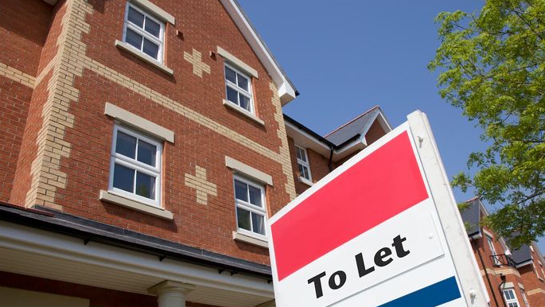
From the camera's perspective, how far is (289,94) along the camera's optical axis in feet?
49.0

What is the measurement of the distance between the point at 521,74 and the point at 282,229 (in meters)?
9.90

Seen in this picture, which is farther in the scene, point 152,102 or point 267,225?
point 152,102

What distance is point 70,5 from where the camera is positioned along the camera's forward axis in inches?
372

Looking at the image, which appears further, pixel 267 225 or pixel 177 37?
pixel 177 37

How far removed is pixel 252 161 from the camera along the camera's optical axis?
11.7m

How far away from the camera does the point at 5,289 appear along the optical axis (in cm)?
617

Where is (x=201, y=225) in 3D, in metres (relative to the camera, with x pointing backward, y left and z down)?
(-9.14, 1.47, 1.49)

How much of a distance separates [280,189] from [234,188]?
1.86m

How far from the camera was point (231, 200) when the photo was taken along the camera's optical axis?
33.5 ft

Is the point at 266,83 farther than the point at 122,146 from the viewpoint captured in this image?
Yes

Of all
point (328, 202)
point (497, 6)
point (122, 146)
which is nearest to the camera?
point (328, 202)

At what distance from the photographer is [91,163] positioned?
7.82 metres

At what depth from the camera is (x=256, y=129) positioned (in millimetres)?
12635

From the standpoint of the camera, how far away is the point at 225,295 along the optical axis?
8.21 meters

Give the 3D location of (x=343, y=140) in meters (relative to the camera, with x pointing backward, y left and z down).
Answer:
(-19.34, -3.09, -0.57)

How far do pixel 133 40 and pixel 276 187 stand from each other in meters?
5.16

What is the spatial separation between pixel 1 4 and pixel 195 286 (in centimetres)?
748

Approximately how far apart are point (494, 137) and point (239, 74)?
7.33 meters

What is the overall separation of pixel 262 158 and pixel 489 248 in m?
28.2

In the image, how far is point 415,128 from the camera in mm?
1716

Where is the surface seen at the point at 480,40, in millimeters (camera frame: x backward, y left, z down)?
(-11037, -5153, -2812)

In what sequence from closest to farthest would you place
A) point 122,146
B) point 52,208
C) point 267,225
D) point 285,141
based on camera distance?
point 267,225, point 52,208, point 122,146, point 285,141
